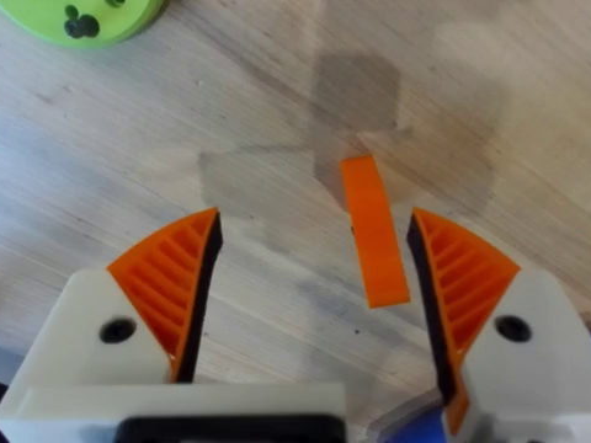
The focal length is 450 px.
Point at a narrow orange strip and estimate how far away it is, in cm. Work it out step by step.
Pixel: (373, 234)
Edges: (353, 235), (393, 226)
Size in pixels = sqrt((393 - 353)^2 + (235 - 226)^2) = 41 px
Physical size ≈ 2.0 cm
Distance from the camera = focal length * physical size / size in pixels = 450 * 2.0 / 41 = 22.0 cm
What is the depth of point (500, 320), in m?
0.122
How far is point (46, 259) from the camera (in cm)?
29.9
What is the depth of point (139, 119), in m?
0.259
